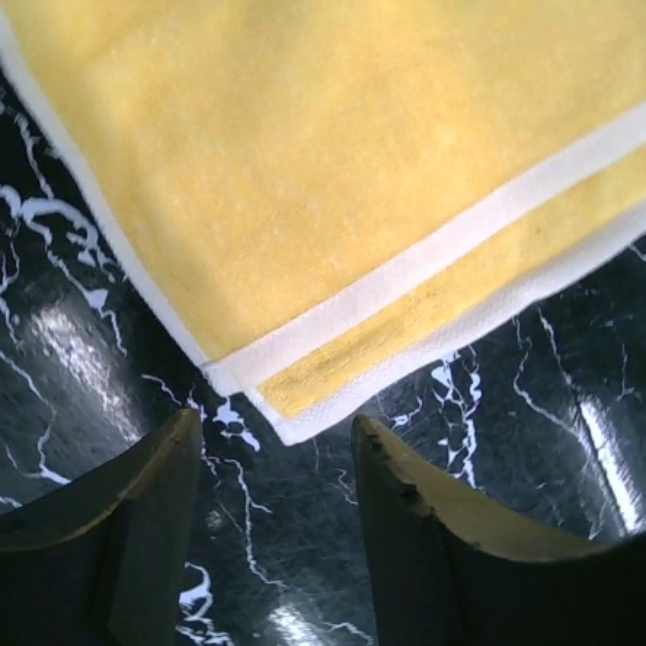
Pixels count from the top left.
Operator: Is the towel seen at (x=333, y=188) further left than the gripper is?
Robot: No
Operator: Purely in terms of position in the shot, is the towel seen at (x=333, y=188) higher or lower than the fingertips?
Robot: Higher
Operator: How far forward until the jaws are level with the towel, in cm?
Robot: 10.6 cm
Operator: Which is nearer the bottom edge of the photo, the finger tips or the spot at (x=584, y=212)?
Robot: The finger tips
